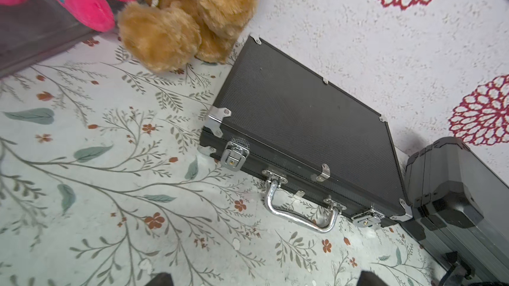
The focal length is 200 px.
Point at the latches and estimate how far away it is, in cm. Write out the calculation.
Location: (234, 153)
Edge pixels: (223, 152), (244, 162)
Apparent span = √((244 − 223)² + (162 − 152)²) = 23 px
True span ≈ 2.6 cm
Depth = focal length × true span / apparent span = 200 × 2.6 / 23 = 22.6 cm
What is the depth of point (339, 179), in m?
0.242
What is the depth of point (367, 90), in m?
0.449
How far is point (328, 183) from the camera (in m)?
0.249
